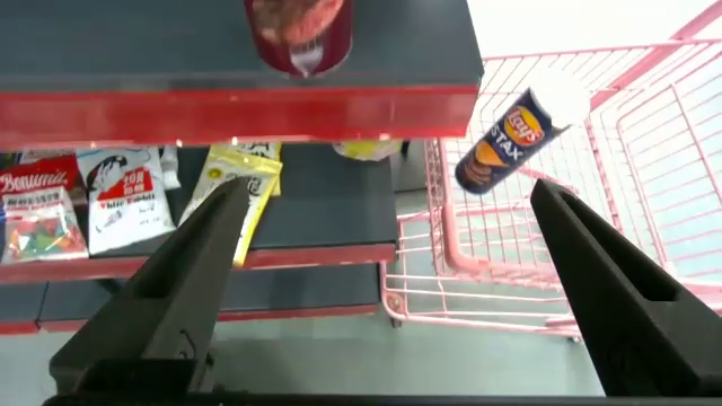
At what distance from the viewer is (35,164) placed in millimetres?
621

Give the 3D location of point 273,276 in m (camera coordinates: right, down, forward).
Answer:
(-0.230, 0.195, 1.001)

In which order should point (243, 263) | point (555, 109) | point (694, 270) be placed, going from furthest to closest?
point (694, 270) > point (243, 263) > point (555, 109)

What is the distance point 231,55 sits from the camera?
24.2 centimetres

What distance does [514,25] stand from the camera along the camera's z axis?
1.68 meters

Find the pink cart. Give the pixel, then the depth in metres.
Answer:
(518, 270), 0.429 metres

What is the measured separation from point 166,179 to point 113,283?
531 millimetres

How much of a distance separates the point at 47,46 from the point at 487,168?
0.48 meters

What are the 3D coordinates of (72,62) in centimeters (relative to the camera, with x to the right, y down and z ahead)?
(-18.3, -9.1, 23.5)

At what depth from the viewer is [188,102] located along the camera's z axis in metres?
0.24

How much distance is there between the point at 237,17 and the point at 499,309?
1.10 meters

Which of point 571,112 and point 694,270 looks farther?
point 694,270

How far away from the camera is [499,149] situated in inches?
19.07

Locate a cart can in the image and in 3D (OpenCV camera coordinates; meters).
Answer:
(513, 135), at (0.190, -0.085, 0.452)

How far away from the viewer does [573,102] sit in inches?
15.90

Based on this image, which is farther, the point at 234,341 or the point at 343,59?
the point at 234,341

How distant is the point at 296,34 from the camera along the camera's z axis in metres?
0.20

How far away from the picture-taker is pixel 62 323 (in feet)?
3.15

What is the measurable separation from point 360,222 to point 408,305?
54.3 centimetres
